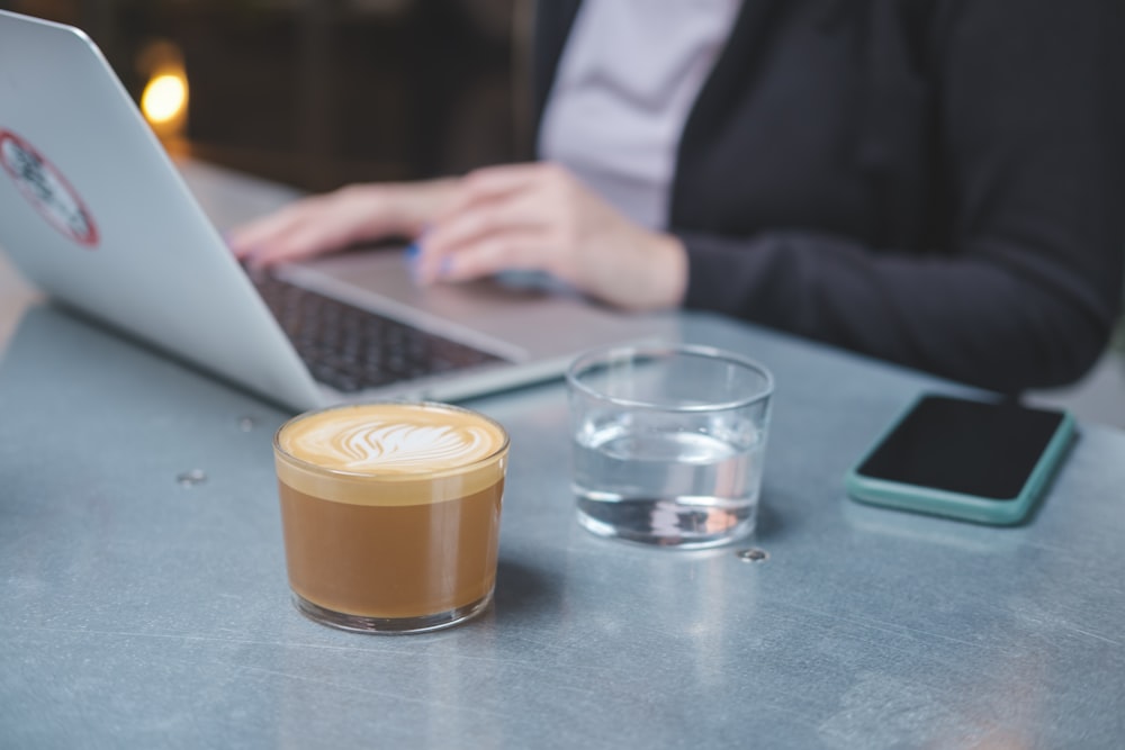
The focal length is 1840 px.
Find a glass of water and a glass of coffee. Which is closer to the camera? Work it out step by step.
Glass of water: at (668, 443), depth ≈ 75.2 cm
Glass of coffee: at (390, 513), depth ≈ 65.0 cm
Depths: 65.0 < 75.2
Closer: glass of coffee
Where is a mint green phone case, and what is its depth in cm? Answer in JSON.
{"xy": [961, 499], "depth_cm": 77.5}
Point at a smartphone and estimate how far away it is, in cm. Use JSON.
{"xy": [964, 459], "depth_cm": 81.8}
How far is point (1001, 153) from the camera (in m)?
1.140
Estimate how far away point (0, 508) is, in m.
0.752
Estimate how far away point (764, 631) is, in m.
0.683
